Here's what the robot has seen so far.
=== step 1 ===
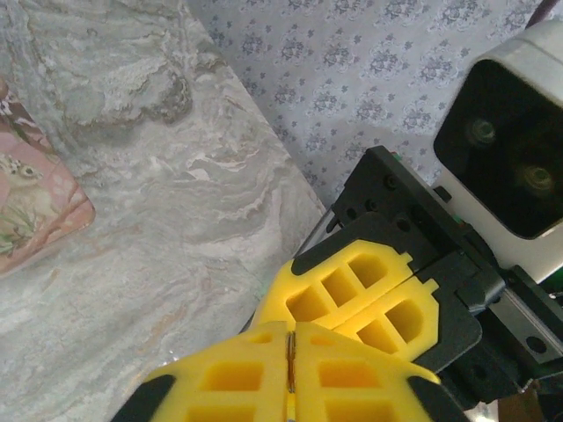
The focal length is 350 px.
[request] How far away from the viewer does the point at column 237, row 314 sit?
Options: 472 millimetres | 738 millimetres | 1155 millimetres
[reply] 472 millimetres
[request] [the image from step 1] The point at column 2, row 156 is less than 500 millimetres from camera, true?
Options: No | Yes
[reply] Yes
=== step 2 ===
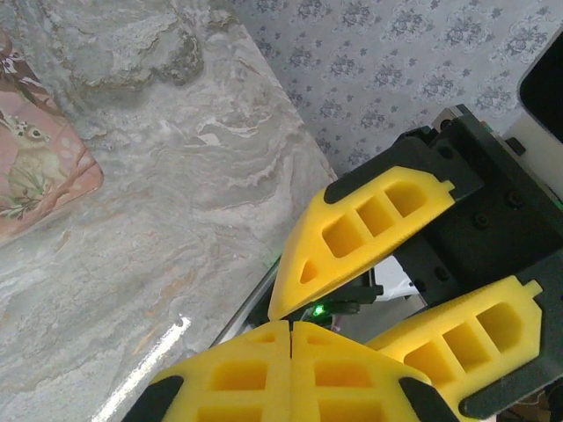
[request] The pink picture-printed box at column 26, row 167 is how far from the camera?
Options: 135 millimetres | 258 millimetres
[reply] 258 millimetres
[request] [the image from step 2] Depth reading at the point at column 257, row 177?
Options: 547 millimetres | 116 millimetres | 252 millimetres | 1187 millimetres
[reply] 547 millimetres
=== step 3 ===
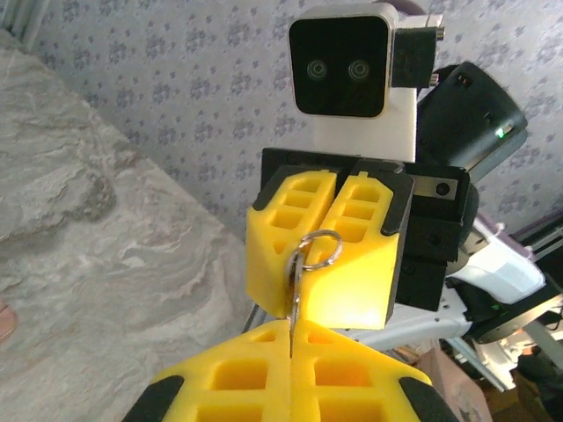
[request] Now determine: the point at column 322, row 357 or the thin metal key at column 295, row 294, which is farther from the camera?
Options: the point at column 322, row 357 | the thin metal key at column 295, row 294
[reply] the thin metal key at column 295, row 294
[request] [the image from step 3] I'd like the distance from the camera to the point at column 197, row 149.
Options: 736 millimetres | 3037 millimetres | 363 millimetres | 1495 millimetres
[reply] 736 millimetres
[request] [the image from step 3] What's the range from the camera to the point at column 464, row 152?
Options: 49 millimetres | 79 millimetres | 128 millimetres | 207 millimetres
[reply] 207 millimetres
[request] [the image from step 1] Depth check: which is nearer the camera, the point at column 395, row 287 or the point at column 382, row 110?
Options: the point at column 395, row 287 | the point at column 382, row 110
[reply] the point at column 395, row 287
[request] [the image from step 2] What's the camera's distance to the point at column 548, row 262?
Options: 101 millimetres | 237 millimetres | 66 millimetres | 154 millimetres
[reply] 101 millimetres
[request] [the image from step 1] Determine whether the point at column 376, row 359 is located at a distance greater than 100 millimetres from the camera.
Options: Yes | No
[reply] No
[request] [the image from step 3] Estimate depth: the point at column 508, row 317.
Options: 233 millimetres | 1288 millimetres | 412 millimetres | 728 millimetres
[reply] 412 millimetres
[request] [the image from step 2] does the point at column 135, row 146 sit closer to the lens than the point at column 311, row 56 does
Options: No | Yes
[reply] Yes
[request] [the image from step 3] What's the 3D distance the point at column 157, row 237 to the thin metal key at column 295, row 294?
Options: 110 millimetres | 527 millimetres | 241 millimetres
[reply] 527 millimetres
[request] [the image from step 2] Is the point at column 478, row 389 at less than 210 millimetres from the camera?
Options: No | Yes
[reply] Yes
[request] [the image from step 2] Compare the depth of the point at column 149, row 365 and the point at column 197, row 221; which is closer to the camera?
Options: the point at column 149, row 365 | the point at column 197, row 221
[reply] the point at column 149, row 365
